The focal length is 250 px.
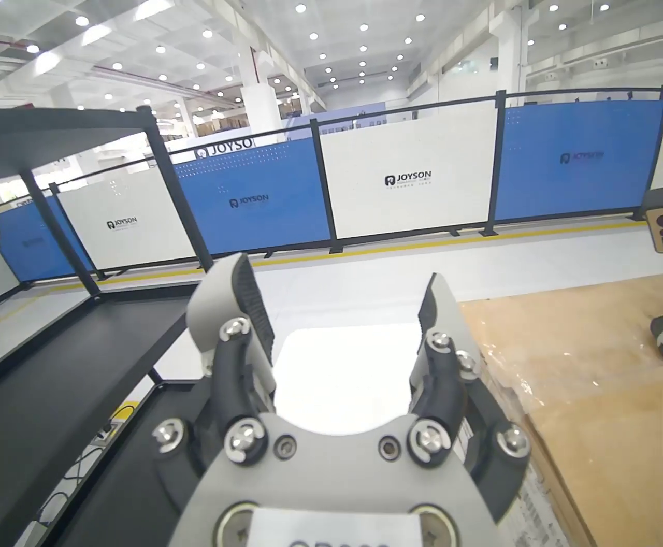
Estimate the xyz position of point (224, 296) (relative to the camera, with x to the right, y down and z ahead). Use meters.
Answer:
(-0.042, 0.008, 0.090)

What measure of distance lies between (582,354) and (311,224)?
2.411 metres

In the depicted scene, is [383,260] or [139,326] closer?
[139,326]

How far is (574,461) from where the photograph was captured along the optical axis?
0.420ft

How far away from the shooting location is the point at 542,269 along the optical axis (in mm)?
1720

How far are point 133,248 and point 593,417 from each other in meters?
3.473

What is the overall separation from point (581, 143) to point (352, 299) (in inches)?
93.20

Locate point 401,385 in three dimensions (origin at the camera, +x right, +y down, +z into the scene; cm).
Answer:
(10.0, 17.4, 38.2)

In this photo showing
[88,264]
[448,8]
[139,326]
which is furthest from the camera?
[448,8]

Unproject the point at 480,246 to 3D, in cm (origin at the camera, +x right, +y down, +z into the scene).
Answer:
(127.8, -24.8, 219.8)

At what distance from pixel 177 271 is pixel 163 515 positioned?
2.738 metres

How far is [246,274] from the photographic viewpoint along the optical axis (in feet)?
0.360

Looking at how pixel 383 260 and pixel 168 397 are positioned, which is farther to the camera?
pixel 383 260

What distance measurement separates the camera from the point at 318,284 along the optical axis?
206.2 centimetres

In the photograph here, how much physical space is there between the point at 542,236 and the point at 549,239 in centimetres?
8.1

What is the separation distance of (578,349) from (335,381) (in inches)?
12.52

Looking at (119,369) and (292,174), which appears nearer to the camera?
(119,369)

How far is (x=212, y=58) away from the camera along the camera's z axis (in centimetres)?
400.8

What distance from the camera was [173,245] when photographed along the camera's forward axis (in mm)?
2602

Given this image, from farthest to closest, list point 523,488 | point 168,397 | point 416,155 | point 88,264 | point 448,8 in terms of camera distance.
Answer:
point 448,8 > point 88,264 > point 416,155 > point 168,397 > point 523,488

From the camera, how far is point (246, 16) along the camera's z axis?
3.286 meters

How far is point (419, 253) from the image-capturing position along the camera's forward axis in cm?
227.4

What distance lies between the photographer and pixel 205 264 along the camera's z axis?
0.540 meters
